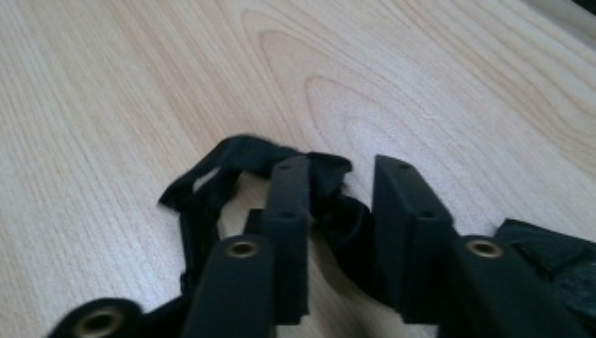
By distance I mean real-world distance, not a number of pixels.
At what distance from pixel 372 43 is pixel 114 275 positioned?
115 mm

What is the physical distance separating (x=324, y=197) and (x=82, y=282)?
7.4 cm

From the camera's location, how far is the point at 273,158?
0.338 feet

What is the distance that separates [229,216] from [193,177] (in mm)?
22

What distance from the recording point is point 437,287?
0.235ft

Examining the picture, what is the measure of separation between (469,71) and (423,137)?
3.3cm

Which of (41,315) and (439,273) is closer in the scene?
(439,273)

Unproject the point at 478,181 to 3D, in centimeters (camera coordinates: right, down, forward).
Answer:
(5.4, 0.4, 11.3)

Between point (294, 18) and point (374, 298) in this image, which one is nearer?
point (374, 298)

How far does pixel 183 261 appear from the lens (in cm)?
10.7

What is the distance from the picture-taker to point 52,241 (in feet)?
0.383

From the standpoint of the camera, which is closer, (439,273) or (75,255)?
(439,273)

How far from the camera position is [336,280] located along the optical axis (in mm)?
96

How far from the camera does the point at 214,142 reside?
0.128 m

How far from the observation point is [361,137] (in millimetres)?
124

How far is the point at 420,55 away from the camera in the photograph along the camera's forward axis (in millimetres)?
137

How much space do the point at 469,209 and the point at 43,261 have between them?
12.6cm

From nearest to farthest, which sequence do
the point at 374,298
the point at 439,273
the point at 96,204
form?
the point at 439,273 → the point at 374,298 → the point at 96,204

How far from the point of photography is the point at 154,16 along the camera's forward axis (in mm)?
159

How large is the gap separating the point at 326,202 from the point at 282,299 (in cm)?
3.2

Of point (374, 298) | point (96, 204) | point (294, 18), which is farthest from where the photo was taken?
point (294, 18)

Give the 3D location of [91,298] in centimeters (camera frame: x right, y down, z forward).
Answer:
(-5.8, 3.6, 10.8)

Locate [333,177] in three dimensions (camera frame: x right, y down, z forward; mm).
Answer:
(9, 2, 99)
